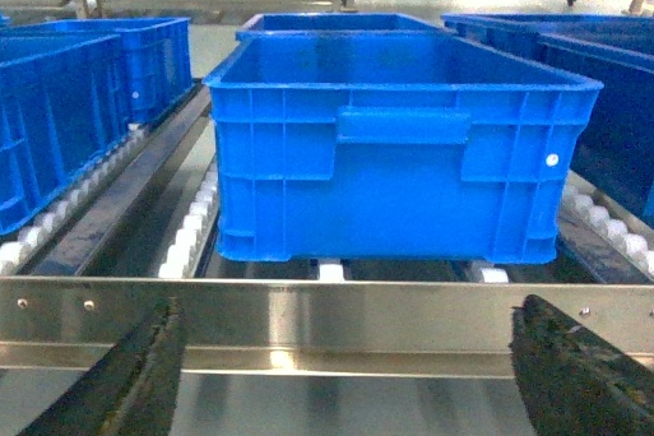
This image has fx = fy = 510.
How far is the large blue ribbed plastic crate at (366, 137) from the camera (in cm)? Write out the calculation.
Actual size ≈ 29.7 cm
Opposite edges: (215, 136), (576, 140)
Size in pixels = √((576 - 215)² + (140 - 136)²) = 361 px
Depth = focal length · actual size / size in pixels = 510 · 29.7 / 361 = 42.0 cm
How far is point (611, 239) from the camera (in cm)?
53.3
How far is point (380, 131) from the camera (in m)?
0.400
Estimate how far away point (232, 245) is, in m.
0.466
